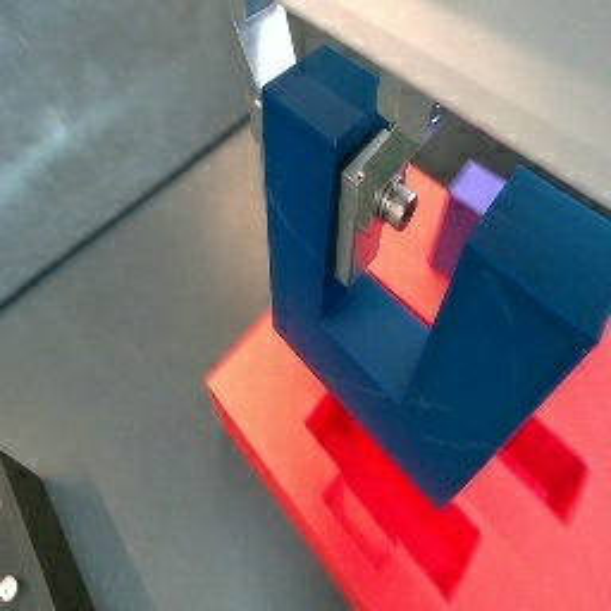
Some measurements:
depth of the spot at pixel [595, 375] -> 239 mm
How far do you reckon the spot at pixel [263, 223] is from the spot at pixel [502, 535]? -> 283 mm
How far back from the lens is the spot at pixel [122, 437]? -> 287 mm
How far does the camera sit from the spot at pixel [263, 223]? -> 384 mm
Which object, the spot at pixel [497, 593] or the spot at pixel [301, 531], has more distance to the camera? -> the spot at pixel [301, 531]
